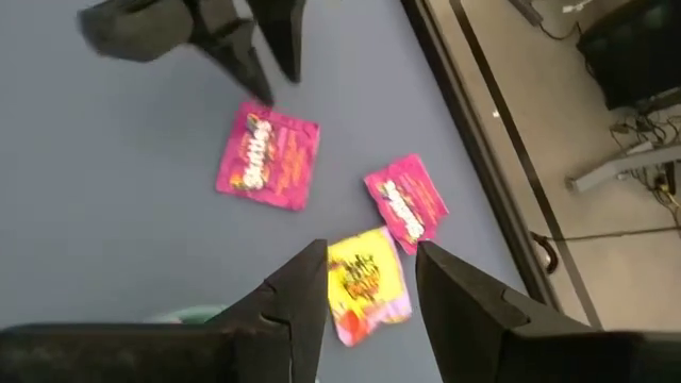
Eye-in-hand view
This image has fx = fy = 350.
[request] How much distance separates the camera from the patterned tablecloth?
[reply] I'd need a view that shows the patterned tablecloth, and this one doesn't.
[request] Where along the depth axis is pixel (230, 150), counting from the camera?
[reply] About 280 millimeters
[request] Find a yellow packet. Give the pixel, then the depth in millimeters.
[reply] (362, 279), 294 millimeters
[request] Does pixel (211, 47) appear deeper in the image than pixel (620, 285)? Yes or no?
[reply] No
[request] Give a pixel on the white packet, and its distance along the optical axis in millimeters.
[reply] I'd need a view that shows the white packet, and this one doesn't.
